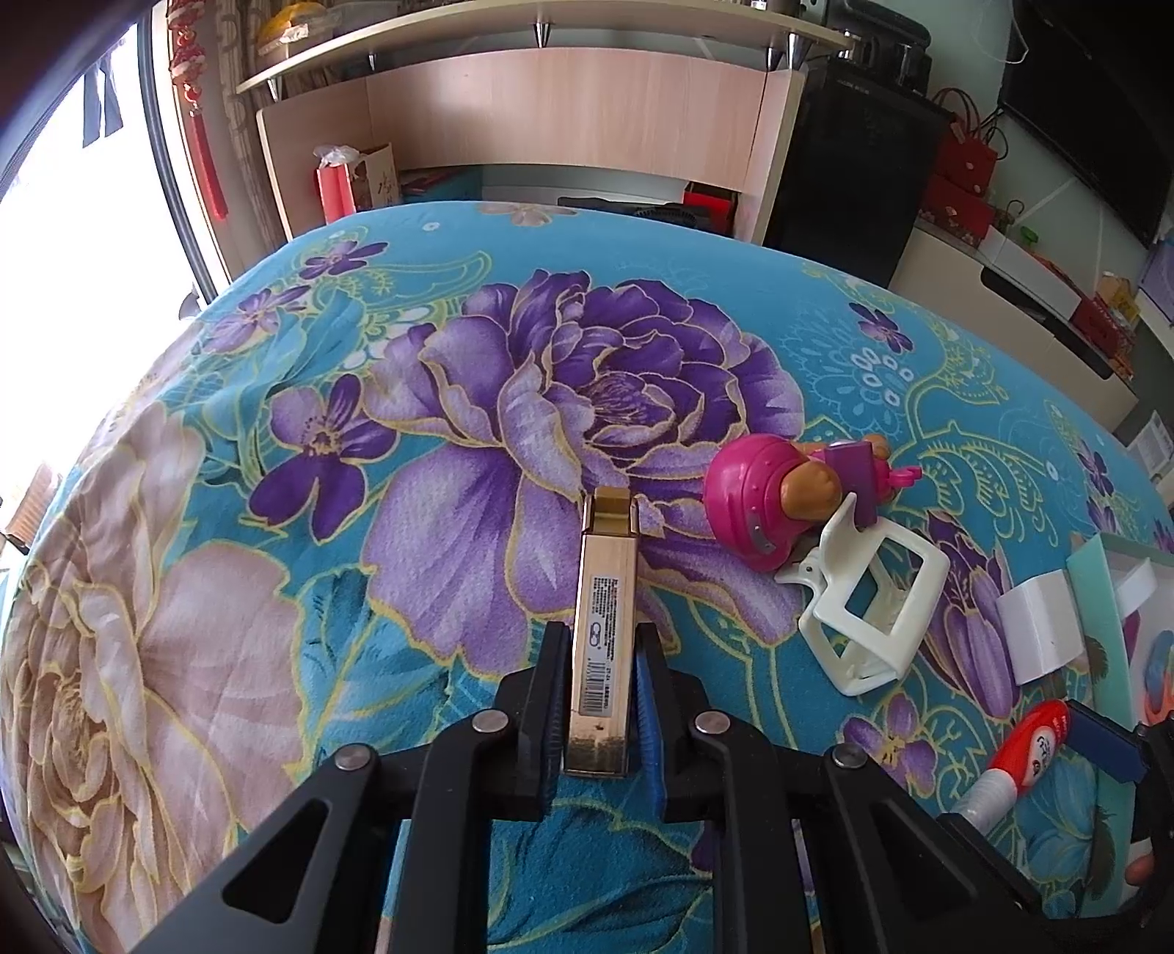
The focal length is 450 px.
If the robot turns its camera a little to the left, does the pink doll move toward the middle of the view?

no

With the gripper at the image centre, which of its sides is less likely to bump the pink doll, right or left?

left

